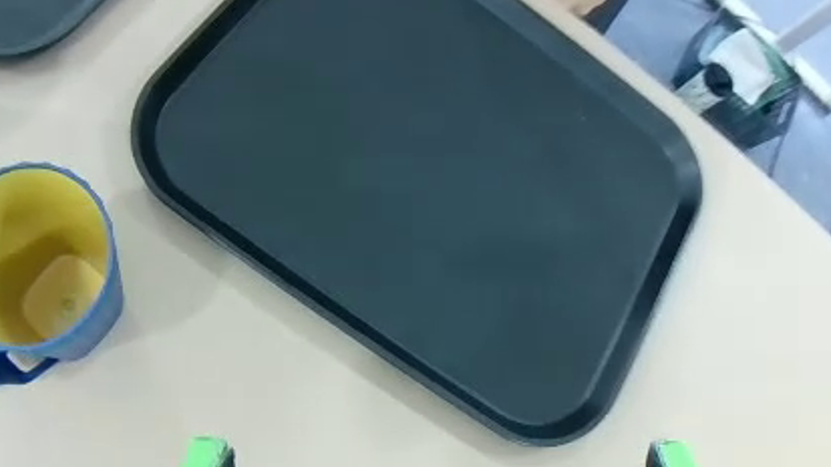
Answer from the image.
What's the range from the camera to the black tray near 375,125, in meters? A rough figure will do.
Roughly 0.45 meters.
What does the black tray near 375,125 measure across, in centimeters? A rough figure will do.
Around 34 centimeters across.
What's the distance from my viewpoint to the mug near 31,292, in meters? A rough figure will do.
Close to 0.35 meters.
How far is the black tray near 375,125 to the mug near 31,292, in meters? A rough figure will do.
Just about 0.23 meters.
